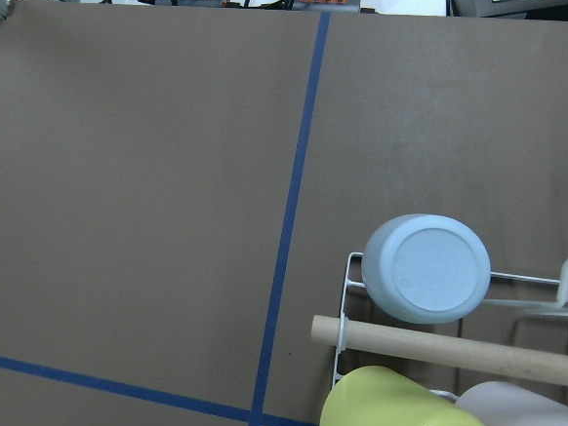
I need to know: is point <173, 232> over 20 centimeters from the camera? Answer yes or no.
Yes
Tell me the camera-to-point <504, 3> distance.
48.3 centimeters
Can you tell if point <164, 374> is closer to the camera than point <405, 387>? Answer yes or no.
No
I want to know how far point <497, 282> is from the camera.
38.3 centimeters
